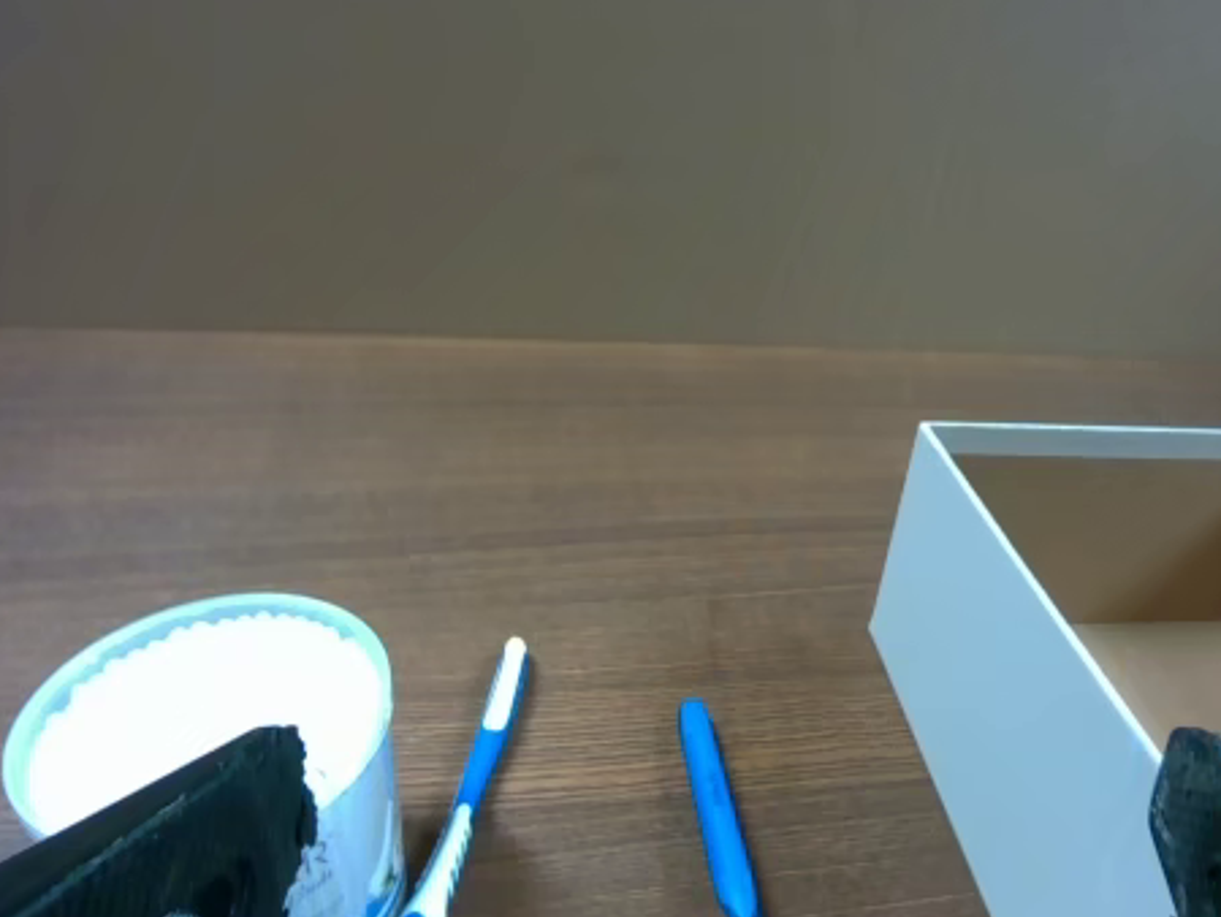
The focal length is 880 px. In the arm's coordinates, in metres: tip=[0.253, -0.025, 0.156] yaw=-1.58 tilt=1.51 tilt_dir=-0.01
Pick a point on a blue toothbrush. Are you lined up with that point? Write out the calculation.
Blue toothbrush: pixel (725, 853)
Where the gripper would land if lowered vertically: below the image
Error right in the image ~ 0.014 m
Error up in the image ~ 0.104 m
Image right, in the arm's axes = (cos(yaw), sin(yaw)) = (cos(-1.58), sin(-1.58)) = (-0.009, -1.000)
Image up, in the arm's axes = (-sin(yaw), cos(yaw)) = (1.000, -0.009)
Move = error right * image right + error up * image up = 0.014 * (-0.009, -1.000) + 0.104 * (1.000, -0.009) = (0.104, -0.015) m
Target = tip + move = (0.253, -0.025) + (0.104, -0.015) = (0.357, -0.040) m
Distance to move = sqrt(0.104**2 + (-0.015)**2) = 0.105 m
Lined up (within 0.02 m)? 0.105 >= 0.02, so no
